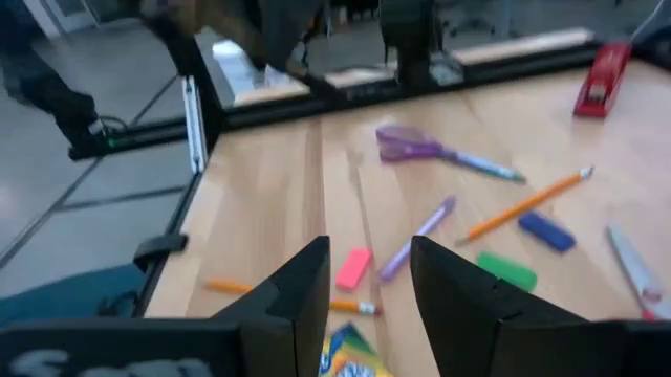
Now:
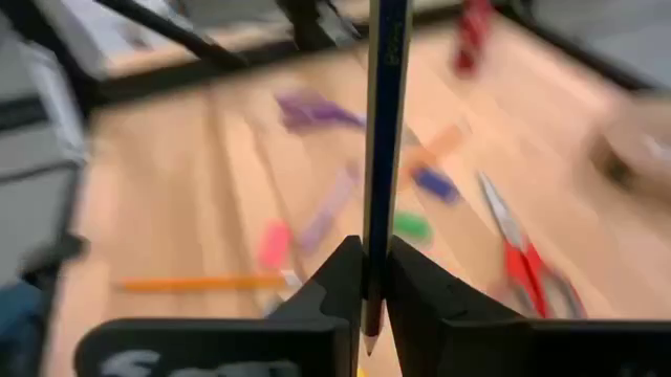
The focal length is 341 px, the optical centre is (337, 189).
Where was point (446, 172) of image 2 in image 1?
[561, 219]
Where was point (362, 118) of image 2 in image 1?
[463, 157]
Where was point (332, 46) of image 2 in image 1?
[441, 92]
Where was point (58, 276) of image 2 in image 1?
[158, 266]
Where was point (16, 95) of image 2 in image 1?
[168, 121]
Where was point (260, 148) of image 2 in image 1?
[354, 177]
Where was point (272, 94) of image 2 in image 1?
[373, 130]
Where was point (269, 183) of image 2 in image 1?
[358, 210]
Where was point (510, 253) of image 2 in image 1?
hidden
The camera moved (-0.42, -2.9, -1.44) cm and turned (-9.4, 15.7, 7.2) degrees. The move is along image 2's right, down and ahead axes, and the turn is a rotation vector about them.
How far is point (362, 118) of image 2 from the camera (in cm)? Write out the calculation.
Match in image 1: (463, 157)
Lens distortion: small
Without the rotation = (463, 157) rotated by (9.4, -15.7, -7.2) degrees = (358, 93)
Shift in y = 93 − 118 = -25 px
Pixels from centre = 93 − 189 = -96 px
Depth = (focal length × move down − pixels from centre × move ahead) / shift = (341 × (-2.9) − (-96) × (-1.44)) / (-25) = (-988.9 − 138.24) / (-25) = -1127.14 / (-25) = 45.1 cm
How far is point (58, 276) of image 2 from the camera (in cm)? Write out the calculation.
Match in image 1: (158, 266)
Lens distortion: small
Without the rotation = (158, 266) rotated by (9.4, -15.7, -7.2) degrees = (35, 250)
Shift in y = 250 − 276 = -26 px
Pixels from centre = 250 − 189 = 61 px
Depth = (focal length × move down − pixels from centre × move ahead) / shift = (341 × (-2.9) − 61 × (-1.44)) / (-26) = (-988.9 − (-87.84)) / (-26) = -901.06 / (-26) = 34.7 cm
